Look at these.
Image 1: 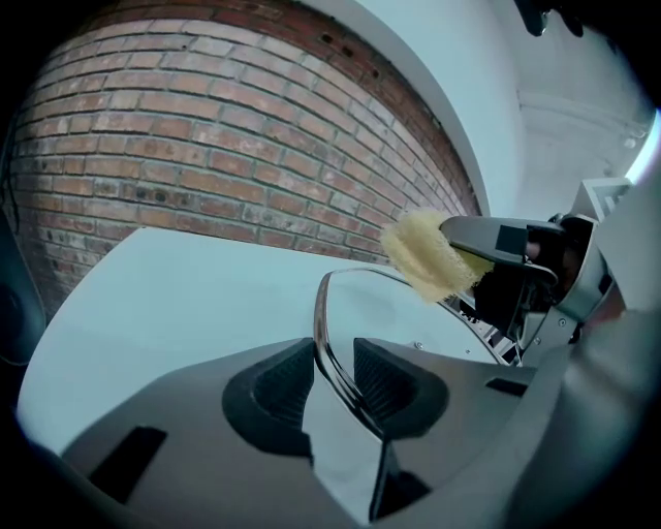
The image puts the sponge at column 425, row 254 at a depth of 5 in.
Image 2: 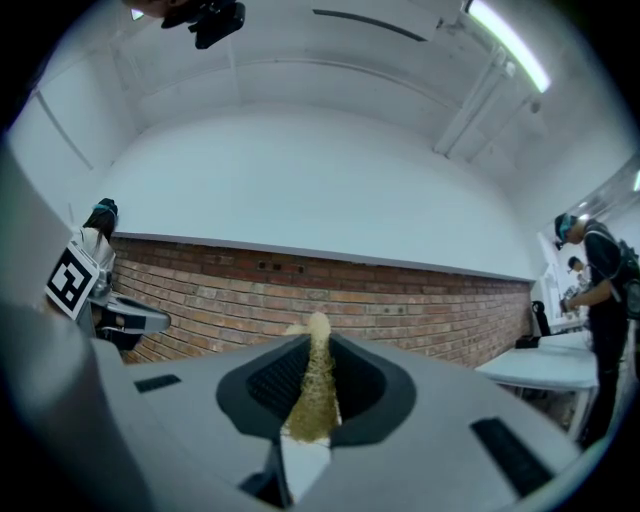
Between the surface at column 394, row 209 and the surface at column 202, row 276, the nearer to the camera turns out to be the surface at column 202, row 276.
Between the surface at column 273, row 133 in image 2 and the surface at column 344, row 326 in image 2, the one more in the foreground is the surface at column 344, row 326 in image 2.
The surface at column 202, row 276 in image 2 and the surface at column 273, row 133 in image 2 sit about 42 in from each other.
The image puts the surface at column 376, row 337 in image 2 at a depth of 26 in.
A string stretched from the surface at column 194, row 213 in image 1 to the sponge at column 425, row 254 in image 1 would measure 20 in.
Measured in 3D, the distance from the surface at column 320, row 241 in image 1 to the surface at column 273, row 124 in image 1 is 15 in.
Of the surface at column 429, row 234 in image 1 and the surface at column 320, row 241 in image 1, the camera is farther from the surface at column 320, row 241 in image 1.
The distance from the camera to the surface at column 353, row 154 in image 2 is 36 in.
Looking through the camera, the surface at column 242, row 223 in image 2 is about 25 in away.
